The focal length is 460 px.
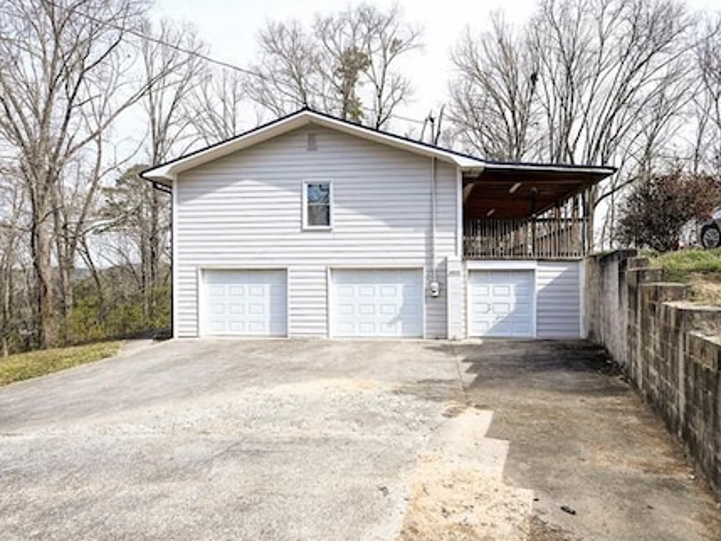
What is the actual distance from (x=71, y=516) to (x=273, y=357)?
5.91 meters

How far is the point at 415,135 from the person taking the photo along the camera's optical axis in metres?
23.2

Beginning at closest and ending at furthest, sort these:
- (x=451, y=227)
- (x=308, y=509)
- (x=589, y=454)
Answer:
(x=308, y=509) → (x=589, y=454) → (x=451, y=227)

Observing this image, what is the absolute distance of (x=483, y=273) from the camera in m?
11.2

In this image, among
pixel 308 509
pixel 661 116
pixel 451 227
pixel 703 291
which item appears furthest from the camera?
pixel 661 116

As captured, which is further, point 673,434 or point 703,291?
point 703,291

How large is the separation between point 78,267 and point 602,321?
19.8m

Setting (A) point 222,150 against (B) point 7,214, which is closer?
(A) point 222,150

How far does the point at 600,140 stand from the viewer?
21.6 meters

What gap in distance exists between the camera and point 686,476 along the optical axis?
3333 millimetres

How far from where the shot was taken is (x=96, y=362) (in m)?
9.26

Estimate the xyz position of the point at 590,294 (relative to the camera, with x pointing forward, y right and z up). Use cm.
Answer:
(1002, 516, -55)

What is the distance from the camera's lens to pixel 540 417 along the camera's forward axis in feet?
15.8

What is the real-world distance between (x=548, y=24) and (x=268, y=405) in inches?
914

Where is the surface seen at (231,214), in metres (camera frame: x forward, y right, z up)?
(11.87, -3.31, 1.44)

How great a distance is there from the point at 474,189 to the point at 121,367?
10.1m

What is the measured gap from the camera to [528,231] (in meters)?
11.5

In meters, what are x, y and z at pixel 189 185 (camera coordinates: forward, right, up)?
(12.05, -4.45, 2.20)

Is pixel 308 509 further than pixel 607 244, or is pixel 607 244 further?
pixel 607 244

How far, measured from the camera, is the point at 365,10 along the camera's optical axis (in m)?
24.0

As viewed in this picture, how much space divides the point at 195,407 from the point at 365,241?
6.63 meters

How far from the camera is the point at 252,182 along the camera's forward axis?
11831 mm

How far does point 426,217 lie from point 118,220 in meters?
13.7
